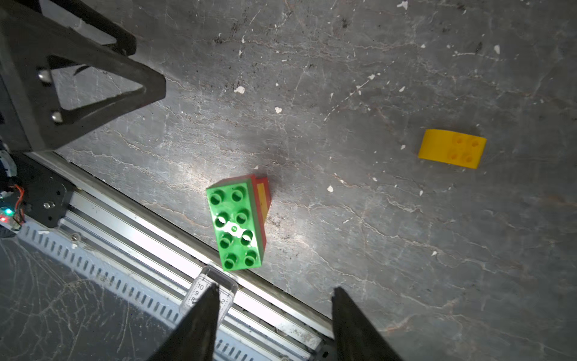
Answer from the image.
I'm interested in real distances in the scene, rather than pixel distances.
d(the spot at pixel (323, 103), the spot at pixel (338, 160)) = 2.7 in
d(the spot at pixel (334, 256), the spot at pixel (155, 272)) = 10.1 in
d(the spot at pixel (487, 344), the spot at pixel (62, 198)) = 24.3 in
the spot at pixel (487, 344) distance from lens = 11.1 in
the spot at pixel (334, 256) z-depth = 10.8 in
